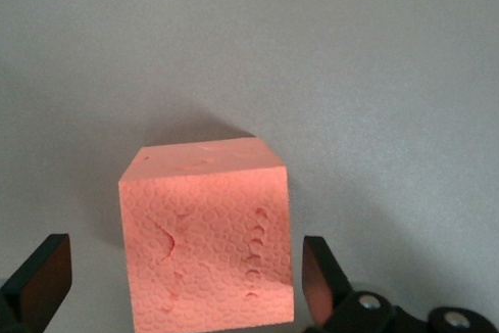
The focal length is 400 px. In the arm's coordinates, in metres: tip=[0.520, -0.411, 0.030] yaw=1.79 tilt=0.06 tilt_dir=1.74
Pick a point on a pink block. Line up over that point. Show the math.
Pink block: at (204, 204)
Where the gripper would land: (186, 261)
Gap right in the image ≈ 0.007 m
Gap up in the image ≈ 0.031 m
Image right, in the arm's axes = (cos(yaw), sin(yaw)) = (cos(1.79), sin(1.79)) = (-0.217, 0.976)
Image up, in the arm's axes = (-sin(yaw), cos(yaw)) = (-0.976, -0.217)
Move = gap right × image right + gap up × image up = 0.007 × (-0.217, 0.976) + 0.031 × (-0.976, -0.217) = (-0.032, 0.000) m
Target = tip + move = (0.520, -0.411) + (-0.032, 0.000) = (0.488, -0.411) m
Distance to move = √((-0.032)² + 0.000²) = 0.032 m
Lined up already (within 0.02 m)? 0.032 ≥ 0.02, so no
